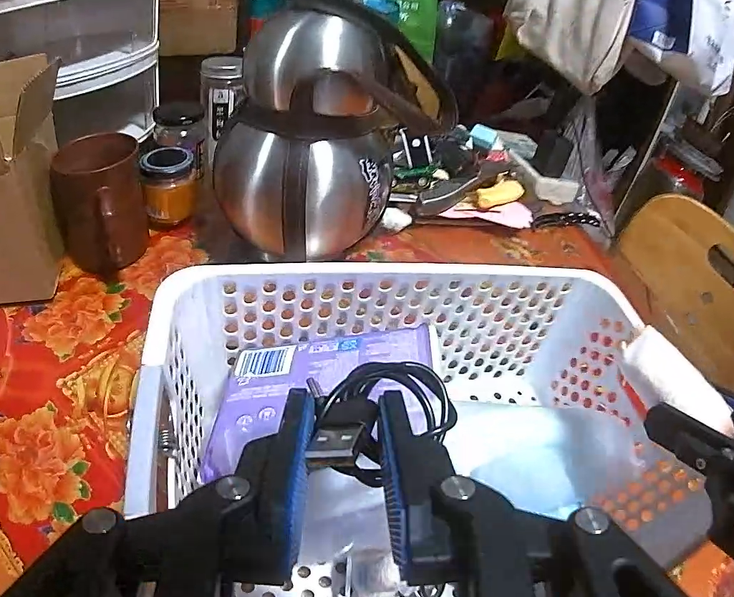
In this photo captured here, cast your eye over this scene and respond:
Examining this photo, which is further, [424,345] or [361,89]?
[361,89]

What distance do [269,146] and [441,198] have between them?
23.9cm

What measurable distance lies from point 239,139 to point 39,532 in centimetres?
34.2

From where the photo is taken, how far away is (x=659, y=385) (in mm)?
165

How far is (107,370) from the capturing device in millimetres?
301

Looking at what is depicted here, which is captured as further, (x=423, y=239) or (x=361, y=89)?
(x=423, y=239)

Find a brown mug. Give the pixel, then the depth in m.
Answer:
(99, 201), 0.314 m

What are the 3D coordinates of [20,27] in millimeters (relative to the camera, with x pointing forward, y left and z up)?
(255, 322, 254)

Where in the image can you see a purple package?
[283, 388]

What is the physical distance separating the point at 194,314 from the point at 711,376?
806 mm

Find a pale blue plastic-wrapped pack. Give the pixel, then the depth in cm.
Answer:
(533, 467), 19.5 cm

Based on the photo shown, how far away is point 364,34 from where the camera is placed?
0.297m

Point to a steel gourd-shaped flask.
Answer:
(311, 150)

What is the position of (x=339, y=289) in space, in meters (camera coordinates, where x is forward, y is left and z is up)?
(0.258, 0.016, 0.006)

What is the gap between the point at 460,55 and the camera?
0.959 metres

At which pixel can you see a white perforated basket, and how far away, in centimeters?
[183, 330], 22.2 centimeters

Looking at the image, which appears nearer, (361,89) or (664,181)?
(361,89)

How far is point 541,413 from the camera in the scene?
0.216 meters

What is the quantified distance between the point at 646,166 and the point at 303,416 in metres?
2.312

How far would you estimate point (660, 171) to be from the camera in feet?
5.586

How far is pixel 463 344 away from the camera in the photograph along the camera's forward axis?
31.8cm

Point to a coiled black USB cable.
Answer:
(354,417)

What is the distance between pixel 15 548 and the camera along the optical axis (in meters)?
0.183
